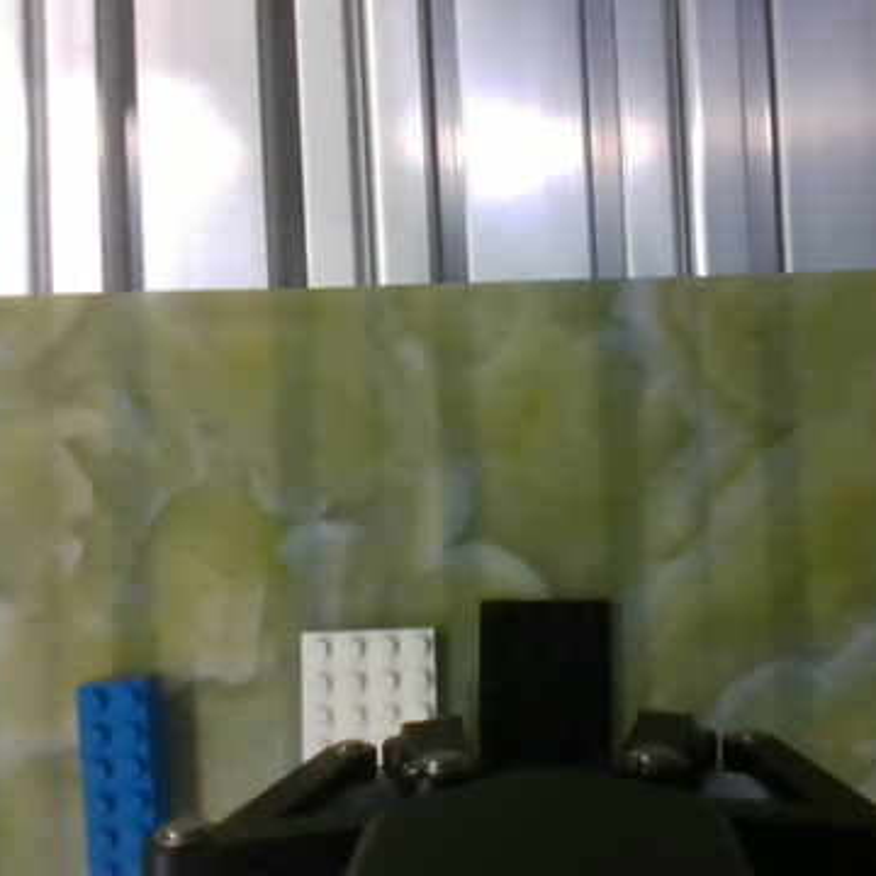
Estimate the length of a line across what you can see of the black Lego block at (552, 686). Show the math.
Actual size ≈ 3.2 cm
Edges: (480, 686), (611, 686)
Apparent size = 611 − 480 = 131 px
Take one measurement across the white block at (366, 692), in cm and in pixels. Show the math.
Actual size ≈ 3.2 cm
Edges: (303, 695), (436, 690)
Apparent size = √((436 − 303)² + (695 − 690)²) = 133 px
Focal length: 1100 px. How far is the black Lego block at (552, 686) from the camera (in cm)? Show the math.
Distance from the camera = focal length × actual size / apparent size = 1100 × 3.2 / 131 = 26.9 cm
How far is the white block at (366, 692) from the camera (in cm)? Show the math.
Distance from the camera = focal length × actual size / apparent size = 1100 × 3.2 / 133 = 26.5 cm
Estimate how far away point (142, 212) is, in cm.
27.3
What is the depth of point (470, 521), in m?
0.27
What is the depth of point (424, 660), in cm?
26.4
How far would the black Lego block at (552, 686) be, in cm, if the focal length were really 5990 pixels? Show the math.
Distance from the camera = focal length × actual size / apparent size = 5990 × 3.2 / 131 = 146.3 cm
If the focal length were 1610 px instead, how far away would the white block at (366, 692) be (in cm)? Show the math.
Distance from the camera = focal length × actual size / apparent size = 1610 × 3.2 / 133 = 38.7 cm
